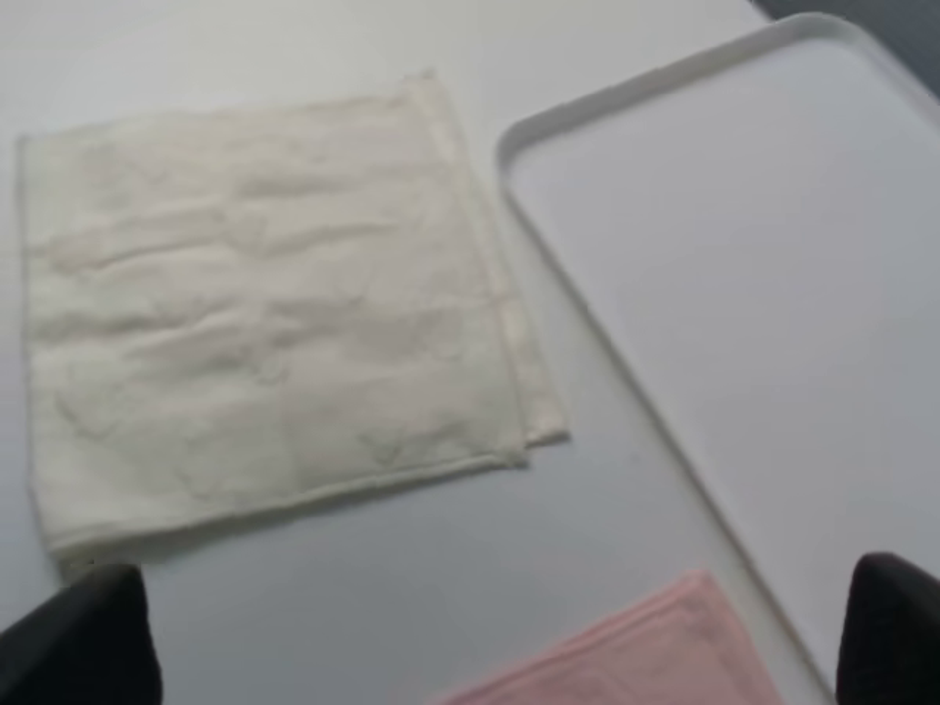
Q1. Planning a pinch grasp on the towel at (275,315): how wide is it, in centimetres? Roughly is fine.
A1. 24

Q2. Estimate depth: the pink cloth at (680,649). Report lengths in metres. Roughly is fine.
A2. 0.39

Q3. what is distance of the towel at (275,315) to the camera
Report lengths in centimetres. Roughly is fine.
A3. 45

